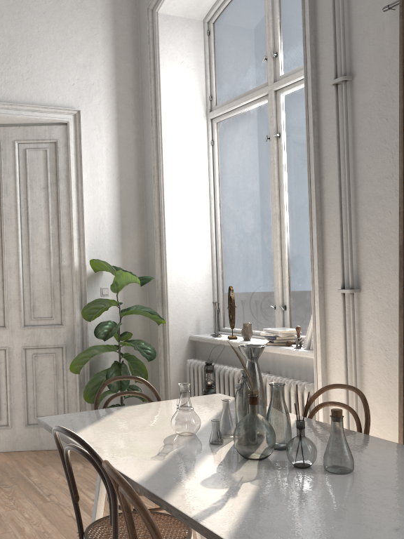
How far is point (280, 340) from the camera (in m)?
4.525
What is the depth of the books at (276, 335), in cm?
452.6
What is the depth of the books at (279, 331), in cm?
451.7
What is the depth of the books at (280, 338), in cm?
453.3
